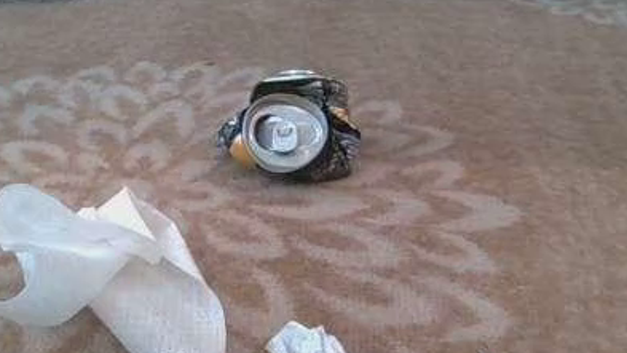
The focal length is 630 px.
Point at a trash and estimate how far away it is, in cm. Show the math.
Location: (294, 131)
Opposite edges: (243, 109), (359, 140)
Size in pixels = sqrt((359 - 243)^2 + (140 - 109)^2) = 120 px
Physical size: about 7.9 cm
Depth = focal length * physical size / size in pixels = 630 * 7.9 / 120 = 41.5 cm
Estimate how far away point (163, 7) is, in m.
0.697
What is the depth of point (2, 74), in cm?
52.6
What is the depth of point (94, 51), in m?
0.576
